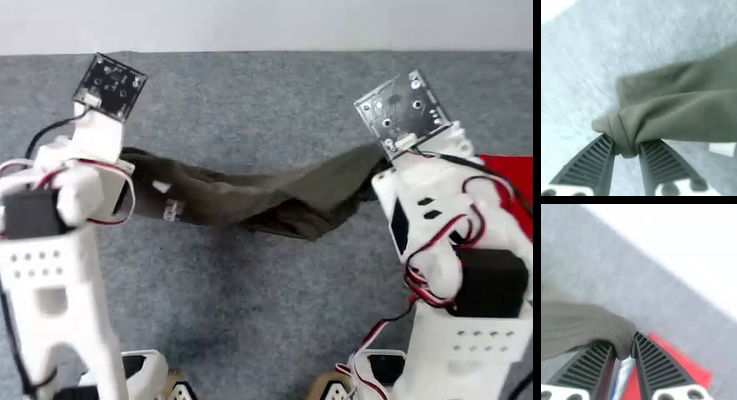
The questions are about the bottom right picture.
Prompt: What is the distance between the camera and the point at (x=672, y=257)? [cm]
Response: Somewhere near 51.9 cm.

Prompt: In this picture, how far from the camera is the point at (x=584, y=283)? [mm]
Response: Maybe 391 mm.

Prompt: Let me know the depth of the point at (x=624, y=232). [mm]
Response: About 497 mm from the camera.

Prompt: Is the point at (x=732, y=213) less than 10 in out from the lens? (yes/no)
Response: No.

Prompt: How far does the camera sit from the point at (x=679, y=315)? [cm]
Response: Approximately 49.0 cm.

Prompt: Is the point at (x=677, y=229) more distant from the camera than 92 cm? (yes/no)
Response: No.

